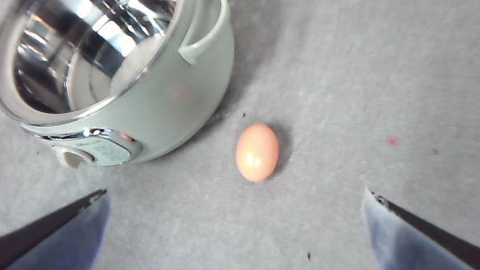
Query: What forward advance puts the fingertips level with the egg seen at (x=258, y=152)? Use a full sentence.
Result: Along where the gripper points, the separation between its tips and the egg seen at (x=258, y=152) is 0.22 meters.
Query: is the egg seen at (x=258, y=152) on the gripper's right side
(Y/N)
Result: Y.
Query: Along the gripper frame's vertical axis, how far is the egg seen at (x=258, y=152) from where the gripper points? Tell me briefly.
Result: You'd move 0.08 meters down.
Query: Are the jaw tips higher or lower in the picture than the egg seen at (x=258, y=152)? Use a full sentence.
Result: In the picture, the jaw tips appear lower than the egg seen at (x=258, y=152).
